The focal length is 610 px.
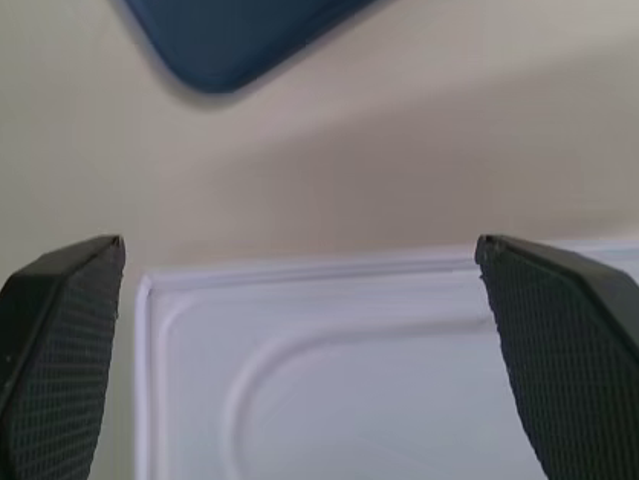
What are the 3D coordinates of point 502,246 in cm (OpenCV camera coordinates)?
(2.8, 0.1, 9.8)

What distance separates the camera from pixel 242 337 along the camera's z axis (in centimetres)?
18.8

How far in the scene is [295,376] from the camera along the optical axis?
0.183 metres

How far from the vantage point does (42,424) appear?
0.063 meters

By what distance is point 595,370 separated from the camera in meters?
0.074

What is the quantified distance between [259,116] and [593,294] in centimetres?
17.0

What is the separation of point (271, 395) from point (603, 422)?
120 mm

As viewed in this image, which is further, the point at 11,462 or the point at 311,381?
the point at 311,381

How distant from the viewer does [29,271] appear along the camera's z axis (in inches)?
2.95

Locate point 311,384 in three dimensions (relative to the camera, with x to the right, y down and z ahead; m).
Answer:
(-0.003, 0.043, 0.182)

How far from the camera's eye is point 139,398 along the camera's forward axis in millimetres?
176

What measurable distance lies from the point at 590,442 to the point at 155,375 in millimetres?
134

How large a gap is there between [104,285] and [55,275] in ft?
0.051

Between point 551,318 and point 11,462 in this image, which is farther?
point 551,318

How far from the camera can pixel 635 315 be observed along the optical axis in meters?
0.074

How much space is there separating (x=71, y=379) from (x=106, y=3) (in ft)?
0.739

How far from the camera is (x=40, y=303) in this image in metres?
0.068

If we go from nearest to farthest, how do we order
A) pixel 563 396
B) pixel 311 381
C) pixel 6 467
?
pixel 6 467 → pixel 563 396 → pixel 311 381

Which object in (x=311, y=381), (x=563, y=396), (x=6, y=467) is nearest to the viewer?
(x=6, y=467)

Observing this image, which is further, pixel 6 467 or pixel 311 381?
pixel 311 381

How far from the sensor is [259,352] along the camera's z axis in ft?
0.611

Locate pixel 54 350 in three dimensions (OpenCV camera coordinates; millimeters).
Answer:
(-30, 13, 67)
